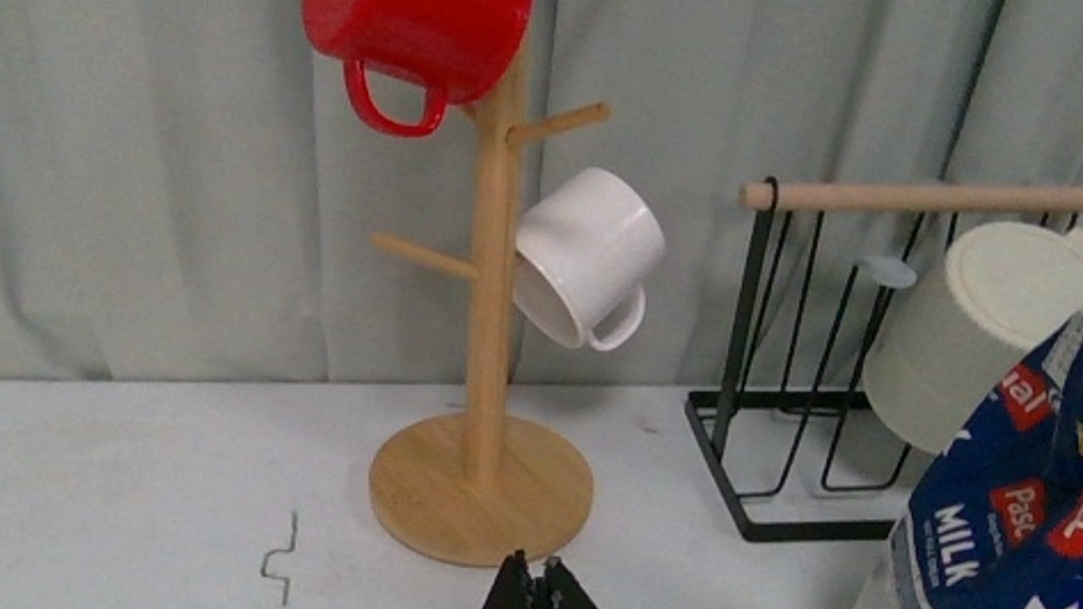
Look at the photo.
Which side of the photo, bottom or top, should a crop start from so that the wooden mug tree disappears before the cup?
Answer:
bottom
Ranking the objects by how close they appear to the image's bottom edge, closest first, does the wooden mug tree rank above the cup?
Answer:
yes
